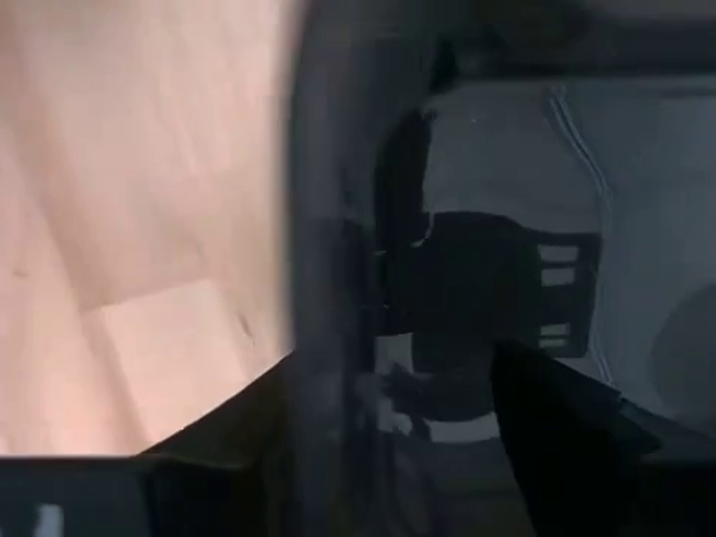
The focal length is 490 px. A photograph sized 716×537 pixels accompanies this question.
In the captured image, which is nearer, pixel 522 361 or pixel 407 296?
pixel 522 361

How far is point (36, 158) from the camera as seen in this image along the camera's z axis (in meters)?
0.16

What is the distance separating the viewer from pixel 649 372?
0.17 metres

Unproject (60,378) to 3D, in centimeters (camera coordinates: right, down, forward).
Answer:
(-10.5, 3.9, 17.2)

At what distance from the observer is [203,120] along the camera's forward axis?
15.8 centimetres

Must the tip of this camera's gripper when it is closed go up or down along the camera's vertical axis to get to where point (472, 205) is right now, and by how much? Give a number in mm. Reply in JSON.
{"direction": "up", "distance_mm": 40}

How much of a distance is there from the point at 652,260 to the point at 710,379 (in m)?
0.05

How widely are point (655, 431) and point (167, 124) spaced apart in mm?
154

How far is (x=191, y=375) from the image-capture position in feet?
0.57

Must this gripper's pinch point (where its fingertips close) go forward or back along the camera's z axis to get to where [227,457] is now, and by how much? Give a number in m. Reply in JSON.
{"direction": "back", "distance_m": 0.051}

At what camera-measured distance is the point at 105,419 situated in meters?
0.17

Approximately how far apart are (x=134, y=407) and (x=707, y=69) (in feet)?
0.73

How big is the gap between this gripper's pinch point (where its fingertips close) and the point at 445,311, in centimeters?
5.8

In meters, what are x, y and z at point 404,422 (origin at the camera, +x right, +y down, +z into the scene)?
(0.017, 0.055, 0.171)

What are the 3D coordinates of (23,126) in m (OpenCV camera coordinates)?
(-0.107, -0.046, 0.157)

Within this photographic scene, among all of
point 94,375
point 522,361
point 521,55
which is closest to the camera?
point 522,361

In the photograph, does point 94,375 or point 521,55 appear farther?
point 94,375

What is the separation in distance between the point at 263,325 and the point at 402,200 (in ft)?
0.21

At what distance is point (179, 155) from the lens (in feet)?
0.52

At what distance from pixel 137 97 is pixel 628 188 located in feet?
0.53

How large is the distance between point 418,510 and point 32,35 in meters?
0.21

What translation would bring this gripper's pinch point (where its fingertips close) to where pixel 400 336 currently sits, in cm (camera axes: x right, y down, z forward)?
(0.0, 0.4, 5.7)

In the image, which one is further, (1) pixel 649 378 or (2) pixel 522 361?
(1) pixel 649 378

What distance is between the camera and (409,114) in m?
0.15

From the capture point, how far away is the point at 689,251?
0.525 ft

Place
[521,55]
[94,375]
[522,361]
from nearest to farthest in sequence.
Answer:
[522,361] < [521,55] < [94,375]

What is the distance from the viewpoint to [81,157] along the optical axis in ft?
0.52
